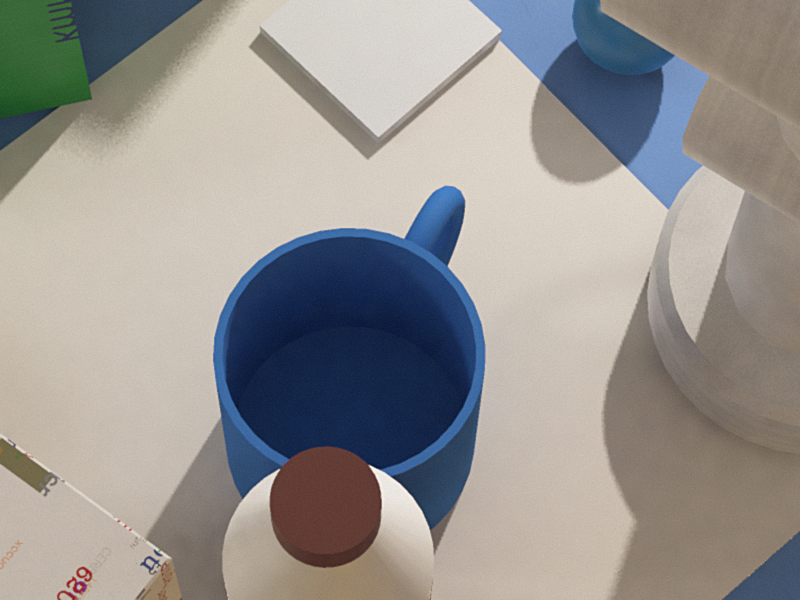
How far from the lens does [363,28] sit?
92.6cm

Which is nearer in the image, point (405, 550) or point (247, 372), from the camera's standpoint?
point (405, 550)

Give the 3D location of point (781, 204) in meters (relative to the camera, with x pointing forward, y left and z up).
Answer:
(0.744, -0.112, 0.028)

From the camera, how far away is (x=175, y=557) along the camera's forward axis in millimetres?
855

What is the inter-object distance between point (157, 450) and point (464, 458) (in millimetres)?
112

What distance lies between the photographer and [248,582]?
70.9 cm

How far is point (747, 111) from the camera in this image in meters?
0.72

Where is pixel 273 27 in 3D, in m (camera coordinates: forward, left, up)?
(0.925, 0.046, 0.100)

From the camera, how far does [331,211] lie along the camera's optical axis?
0.90 metres

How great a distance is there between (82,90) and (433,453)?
0.711 ft

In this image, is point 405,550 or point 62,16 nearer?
point 405,550

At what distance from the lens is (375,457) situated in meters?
0.86

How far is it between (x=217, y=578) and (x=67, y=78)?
0.616 feet

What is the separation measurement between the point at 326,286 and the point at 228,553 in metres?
0.15

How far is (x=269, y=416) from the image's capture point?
870mm

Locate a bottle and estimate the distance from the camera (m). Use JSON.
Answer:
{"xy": [328, 535], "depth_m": 0.670}

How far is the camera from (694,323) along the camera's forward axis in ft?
2.79

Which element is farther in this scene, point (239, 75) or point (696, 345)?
point (239, 75)
